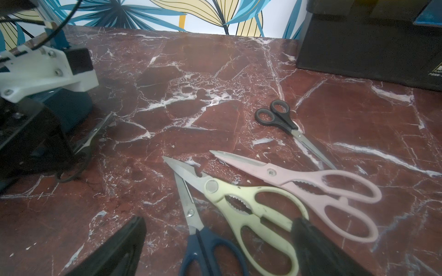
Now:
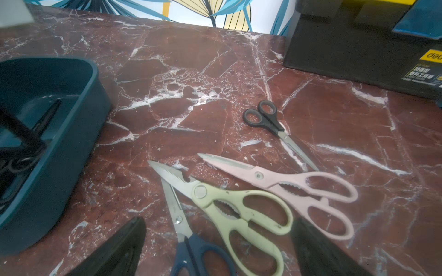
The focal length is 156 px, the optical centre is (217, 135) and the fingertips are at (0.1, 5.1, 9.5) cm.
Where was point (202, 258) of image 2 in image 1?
[213, 252]
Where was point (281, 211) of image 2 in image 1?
[295, 209]
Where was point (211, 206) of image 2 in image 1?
[223, 201]
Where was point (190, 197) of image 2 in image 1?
[202, 191]
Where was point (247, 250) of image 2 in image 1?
[259, 247]
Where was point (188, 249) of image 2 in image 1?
[199, 242]
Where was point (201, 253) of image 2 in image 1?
[212, 246]
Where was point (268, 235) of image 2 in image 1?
[281, 232]
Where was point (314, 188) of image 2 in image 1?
[332, 187]
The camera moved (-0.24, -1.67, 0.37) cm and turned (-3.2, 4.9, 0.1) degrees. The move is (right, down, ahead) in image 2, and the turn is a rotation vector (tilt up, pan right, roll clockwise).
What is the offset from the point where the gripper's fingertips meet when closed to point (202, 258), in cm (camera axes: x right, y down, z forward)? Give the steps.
In image 1: (213, 252)
Lens distortion: small
With the camera's turn undone = (213, 252) rotated by (3.2, -4.9, -0.1) degrees = (200, 240)
Disparity in y = 240 - 258 = -18 px
Pixels from centre = 240 - 135 = 105 px
Depth = (focal length * move down - pixels from centre * move ahead) / disparity = (156 * (-1.67) - 105 * 0.37) / (-18) = (-260.52 - 38.85) / (-18) = -299.37 / (-18) = 16.6 cm
Right of the camera ≈ -1.6 cm
Down from the camera ≈ 12.2 cm
Offset = (right, down, depth) - fingertips = (-1.6, 12.2, 16.6) - (0.1, 5.1, 9.5) = (-1.7, 7.1, 7.1) cm
If I closed now, would that point be between the fingertips? no
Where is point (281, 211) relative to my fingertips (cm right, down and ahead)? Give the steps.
In image 1: (295, 209)
Lens distortion: small
With the camera's turn undone = (295, 209) rotated by (3.2, -4.9, -0.1) degrees = (277, 196)
Disparity in y = 196 - 211 = -15 px
Pixels from centre = 196 - 135 = 61 px
Depth = (focal length * move down - pixels from centre * move ahead) / disparity = (156 * (-1.67) - 61 * 0.37) / (-15) = (-260.52 - 22.57) / (-15) = -283.09 / (-15) = 18.9 cm
Right of the camera ≈ 7.8 cm
Down from the camera ≈ 8.6 cm
Offset = (right, down, depth) - fingertips = (7.8, 8.6, 18.9) - (0.1, 5.1, 9.5) = (7.7, 3.5, 9.4) cm
If I closed now, would that point be between the fingertips? no
